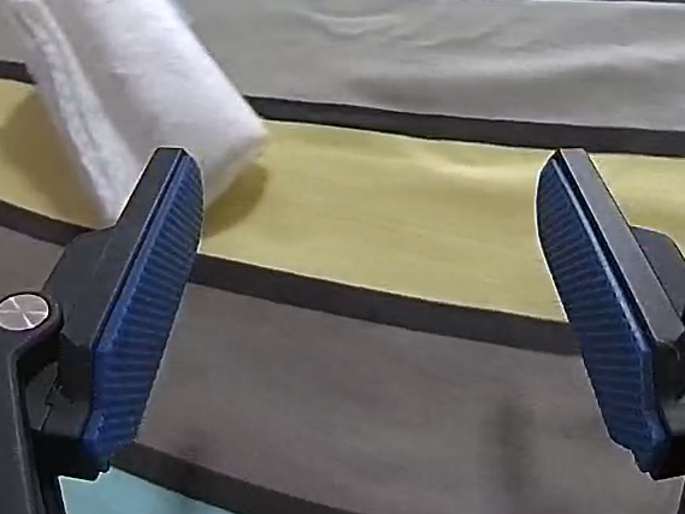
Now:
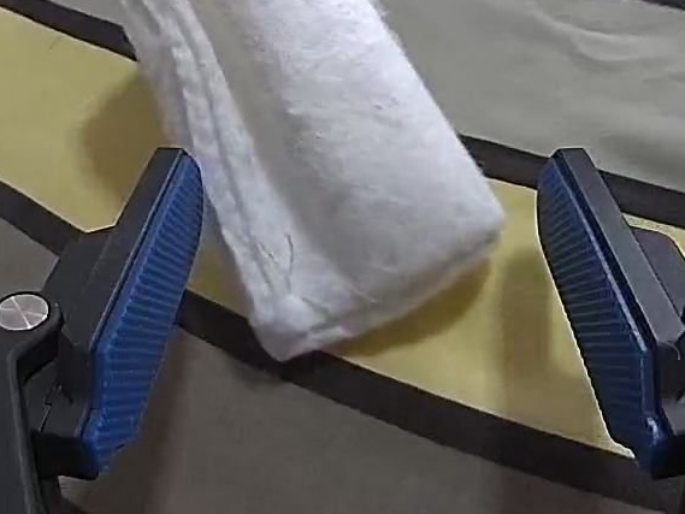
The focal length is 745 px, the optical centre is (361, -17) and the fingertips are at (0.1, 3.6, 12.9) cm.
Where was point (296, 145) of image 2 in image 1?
[123, 94]
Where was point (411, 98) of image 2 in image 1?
[195, 58]
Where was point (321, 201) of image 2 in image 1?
[141, 129]
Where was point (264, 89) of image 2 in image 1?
[100, 61]
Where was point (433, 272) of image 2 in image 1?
[218, 170]
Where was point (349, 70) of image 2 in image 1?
[154, 43]
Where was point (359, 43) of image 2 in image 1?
[160, 27]
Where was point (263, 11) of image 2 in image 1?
[97, 13]
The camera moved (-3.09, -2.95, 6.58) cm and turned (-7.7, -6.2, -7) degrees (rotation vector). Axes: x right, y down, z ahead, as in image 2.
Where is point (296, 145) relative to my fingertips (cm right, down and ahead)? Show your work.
In image 1: (123, 94)
Lens distortion: small
Without the rotation = (123, 94) rotated by (7.7, 6.2, 7) degrees = (205, -32)
Shift in y = -32 - 145 = -177 px
Pixels from centre = -32 - (-17) = -15 px
Depth = (focal length * move down - pixels from centre * move ahead) / shift = (745 * (-2.95) - (-15) * 6.58) / (-177) = (-2197.75 - (-98.7)) / (-177) = -2099.05 / (-177) = 11.9 cm
Right of the camera = (x - centre x) * depth / focal length = (296 - 361) * 11.9 / 745 = -1.0 cm
Down from the camera = (y - centre y) * depth / focal length = (145 - (-17)) * 11.9 / 745 = 2.6 cm
Offset = (right, down, depth) - fingertips = (-1.0, 2.6, 11.9) - (0.1, 3.6, 12.9) = (-1.1, -1.0, -1.0) cm
Between the fingers? maybe
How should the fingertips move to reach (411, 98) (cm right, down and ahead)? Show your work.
In image 1: (195, 58)
Lens distortion: small
Without the rotation = (195, 58) rotated by (7.7, 6.2, 7) degrees = (277, -58)
Shift in y = -58 - 98 = -156 px
Pixels from centre = -58 - (-17) = -41 px
Depth = (focal length * move down - pixels from centre * move ahead) / shift = (745 * (-2.95) - (-41) * 6.58) / (-156) = (-2197.75 - (-269.78)) / (-156) = -1927.97 / (-156) = 12.4 cm
Right of the camera = (x - centre x) * depth / focal length = (411 - 361) * 12.4 / 745 = 0.8 cm
Down from the camera = (y - centre y) * depth / focal length = (98 - (-17)) * 12.4 / 745 = 1.9 cm
Offset = (right, down, depth) - fingertips = (0.8, 1.9, 12.4) - (0.1, 3.6, 12.9) = (0.7, -1.7, -0.5) cm
Between the fingers? maybe
